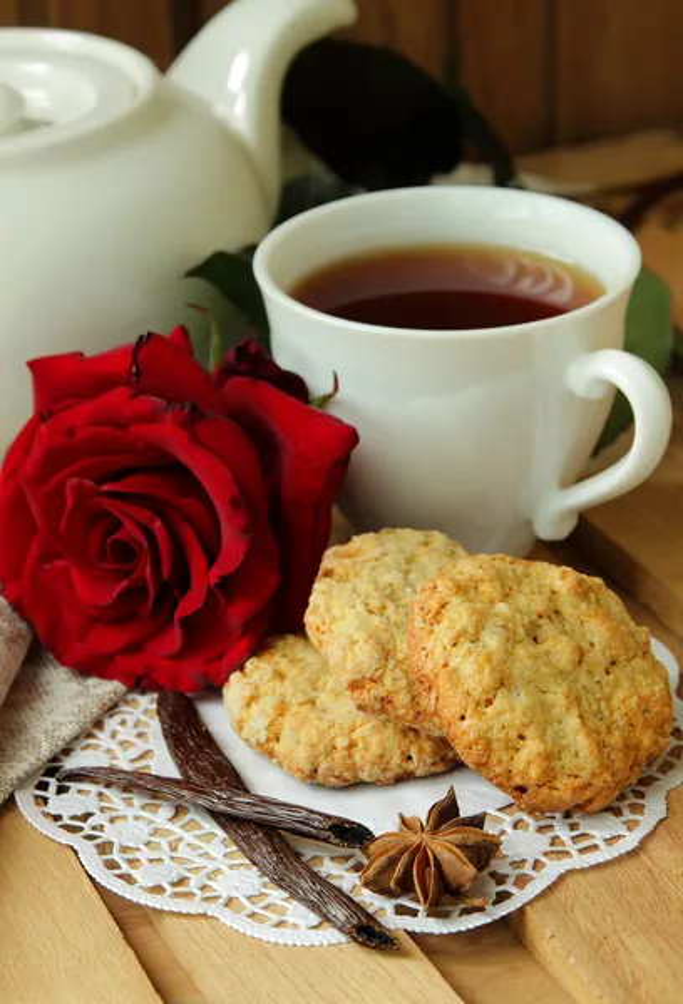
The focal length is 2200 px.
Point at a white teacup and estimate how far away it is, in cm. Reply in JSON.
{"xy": [472, 385], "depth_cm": 48.7}
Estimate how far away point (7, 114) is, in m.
0.533
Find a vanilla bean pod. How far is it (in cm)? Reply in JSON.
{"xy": [231, 804], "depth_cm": 44.9}
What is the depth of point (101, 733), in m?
0.479
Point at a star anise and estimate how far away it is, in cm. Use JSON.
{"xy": [431, 855], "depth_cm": 42.5}
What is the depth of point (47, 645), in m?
0.495
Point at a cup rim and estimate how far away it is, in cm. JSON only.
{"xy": [431, 332], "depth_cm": 47.9}
